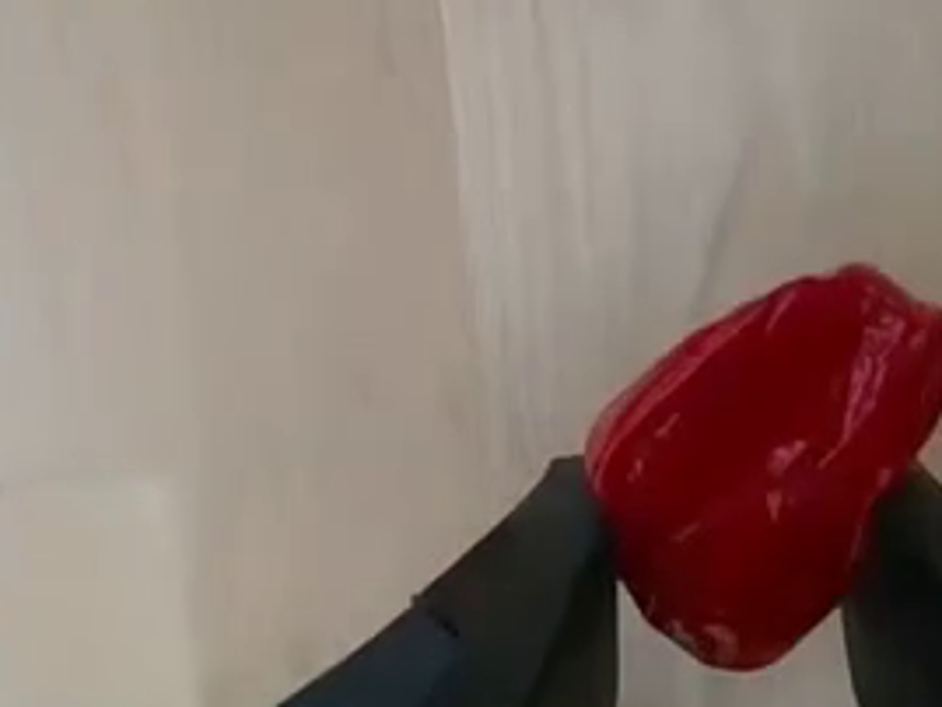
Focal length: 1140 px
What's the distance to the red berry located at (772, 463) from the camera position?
93 mm
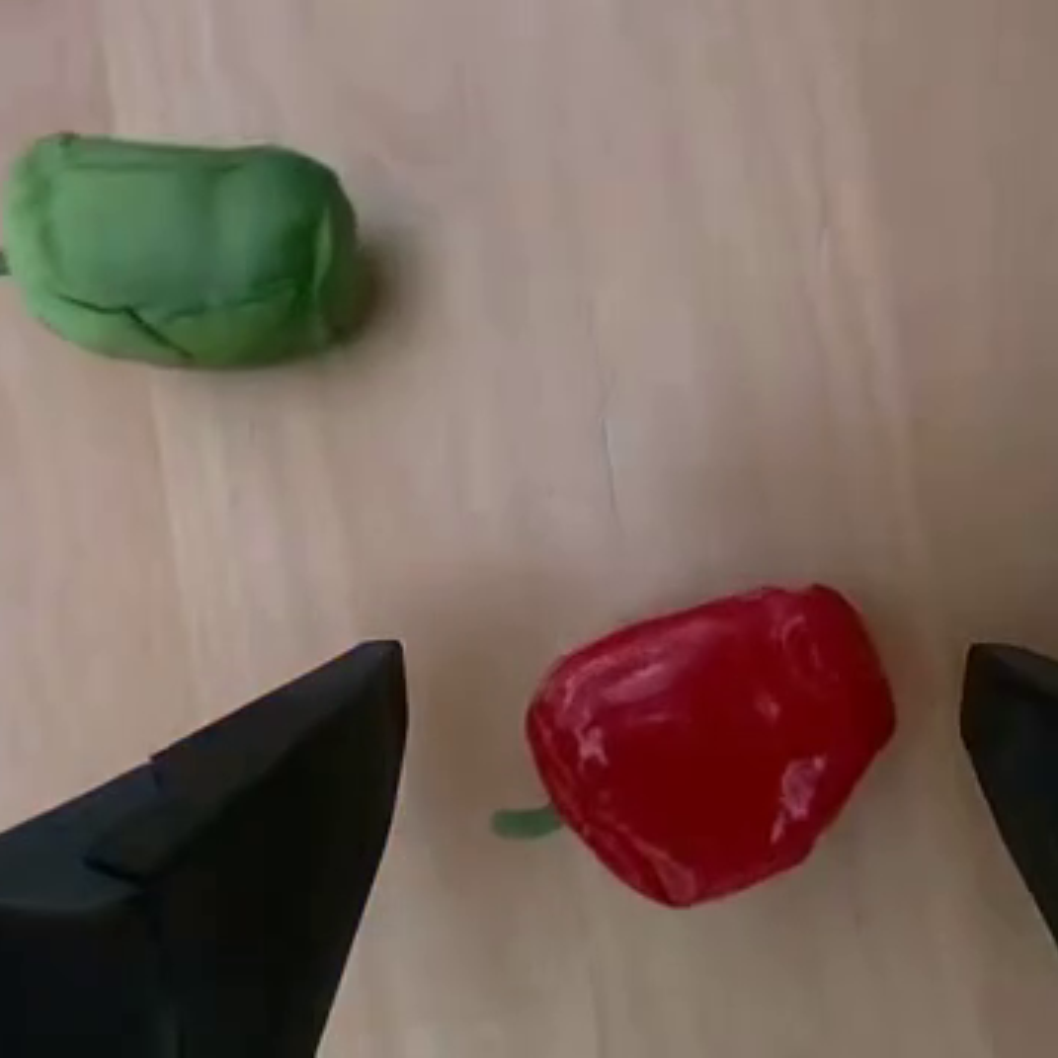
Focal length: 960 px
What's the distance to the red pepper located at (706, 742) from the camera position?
94 mm
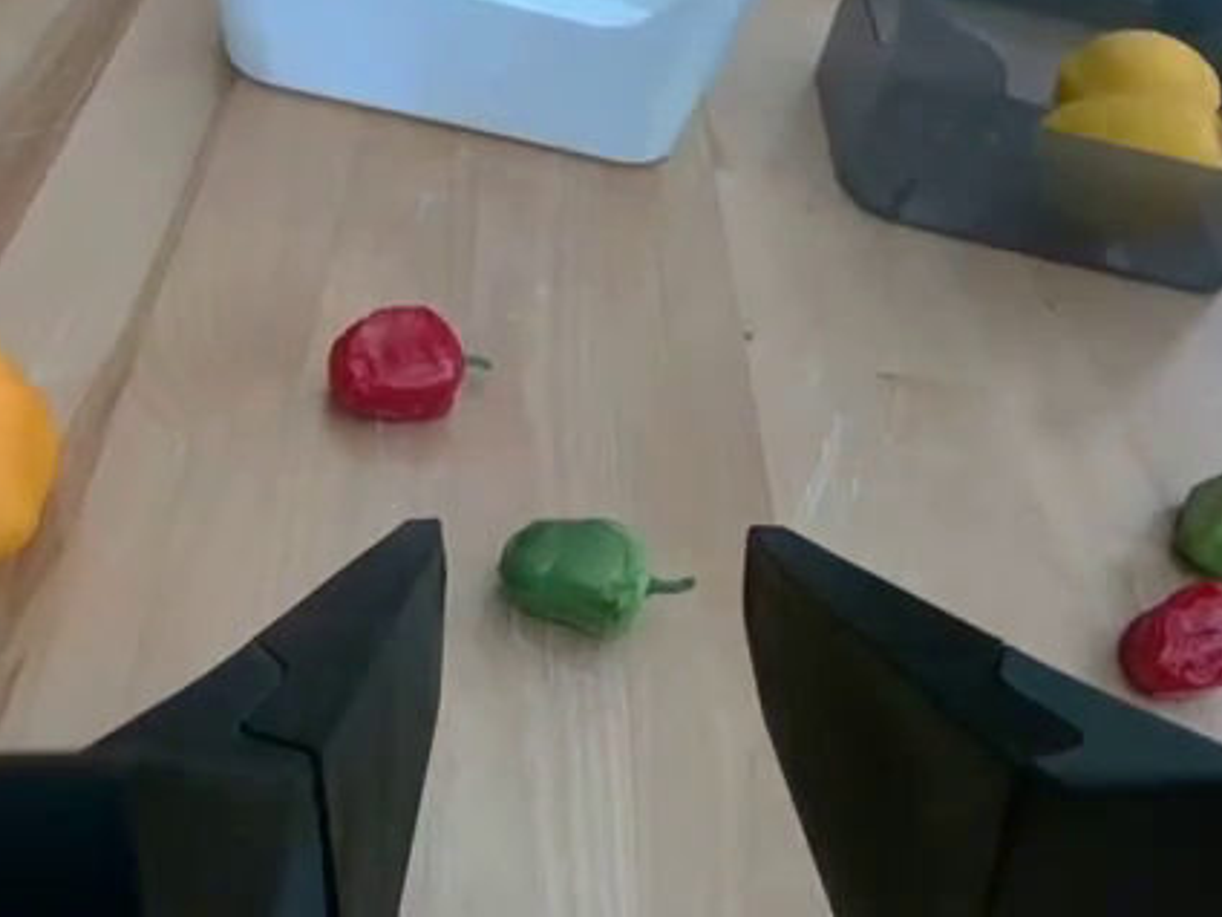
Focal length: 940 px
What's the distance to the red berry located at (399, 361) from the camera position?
258 mm
